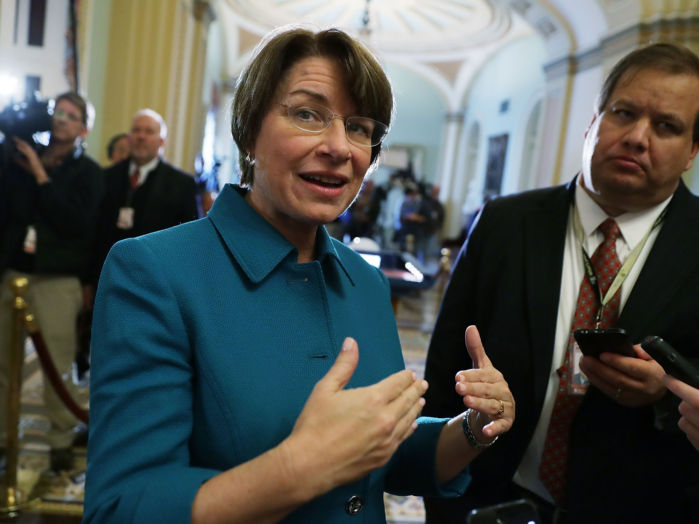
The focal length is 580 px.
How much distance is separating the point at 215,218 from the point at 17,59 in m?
3.26

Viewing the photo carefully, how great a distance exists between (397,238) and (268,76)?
12017mm

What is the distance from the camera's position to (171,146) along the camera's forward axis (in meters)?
7.56

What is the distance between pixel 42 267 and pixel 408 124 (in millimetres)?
18639

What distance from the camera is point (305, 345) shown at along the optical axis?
1.17m

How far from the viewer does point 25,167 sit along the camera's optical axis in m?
3.23

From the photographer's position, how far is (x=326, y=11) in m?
15.6

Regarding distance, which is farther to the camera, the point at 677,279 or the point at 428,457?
the point at 677,279

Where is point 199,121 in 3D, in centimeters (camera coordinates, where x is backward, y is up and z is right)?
(-1055, 254, -273)

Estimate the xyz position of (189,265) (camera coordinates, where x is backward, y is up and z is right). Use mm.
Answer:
(-1115, -6, -307)

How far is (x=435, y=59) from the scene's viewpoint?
18.0 metres

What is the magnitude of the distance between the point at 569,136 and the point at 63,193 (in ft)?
29.6

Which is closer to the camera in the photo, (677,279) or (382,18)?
(677,279)

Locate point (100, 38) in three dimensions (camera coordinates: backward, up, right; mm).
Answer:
(-5570, 2139, -2388)

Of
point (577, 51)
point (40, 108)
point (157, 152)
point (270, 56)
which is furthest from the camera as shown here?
point (577, 51)

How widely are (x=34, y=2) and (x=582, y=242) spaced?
3.78 meters

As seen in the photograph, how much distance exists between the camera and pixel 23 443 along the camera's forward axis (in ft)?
12.1

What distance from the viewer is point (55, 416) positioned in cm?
347

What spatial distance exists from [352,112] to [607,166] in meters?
0.96

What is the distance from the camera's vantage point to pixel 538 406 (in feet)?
5.64

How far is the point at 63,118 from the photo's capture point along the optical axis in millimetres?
3431

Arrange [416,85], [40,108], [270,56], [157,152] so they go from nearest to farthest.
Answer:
[270,56] < [40,108] < [157,152] < [416,85]

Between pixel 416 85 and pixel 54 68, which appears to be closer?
pixel 54 68
